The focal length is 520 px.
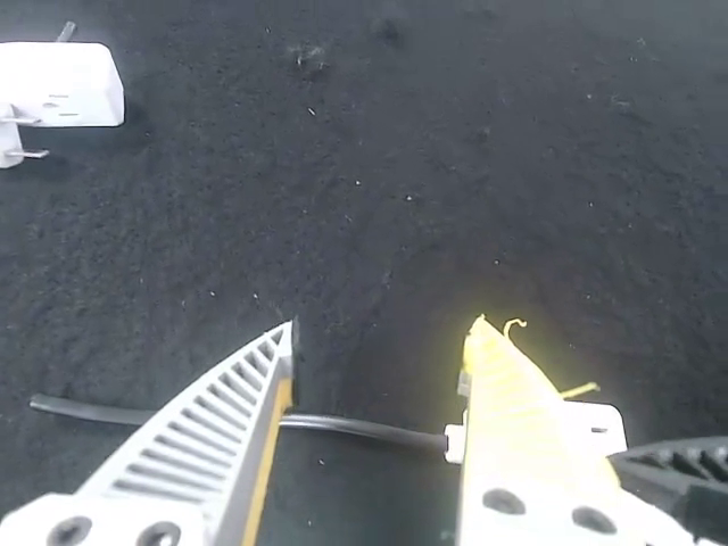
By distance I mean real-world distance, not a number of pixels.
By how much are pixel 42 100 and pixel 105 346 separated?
100 mm

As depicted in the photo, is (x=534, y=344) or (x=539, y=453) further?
(x=534, y=344)

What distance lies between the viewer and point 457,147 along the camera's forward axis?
9.42 inches

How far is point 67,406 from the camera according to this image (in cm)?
16.7

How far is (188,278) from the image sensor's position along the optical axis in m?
0.193

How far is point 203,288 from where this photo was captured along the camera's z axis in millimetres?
192

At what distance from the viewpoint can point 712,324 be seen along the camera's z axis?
208 mm

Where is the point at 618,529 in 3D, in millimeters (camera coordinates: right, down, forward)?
(35, 34, 67)

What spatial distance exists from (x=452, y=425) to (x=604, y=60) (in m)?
0.220

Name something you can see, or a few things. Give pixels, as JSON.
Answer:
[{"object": "black cable", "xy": [364, 428]}]

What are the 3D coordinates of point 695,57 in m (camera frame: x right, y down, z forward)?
(0.194, -0.117, 0.290)

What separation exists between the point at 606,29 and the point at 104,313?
0.297 meters

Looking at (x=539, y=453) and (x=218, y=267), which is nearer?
(x=539, y=453)

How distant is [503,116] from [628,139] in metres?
0.062

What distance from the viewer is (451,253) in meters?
0.212

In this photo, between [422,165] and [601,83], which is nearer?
[422,165]

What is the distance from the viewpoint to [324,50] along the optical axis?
261 mm

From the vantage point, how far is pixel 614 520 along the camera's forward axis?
0.068 metres
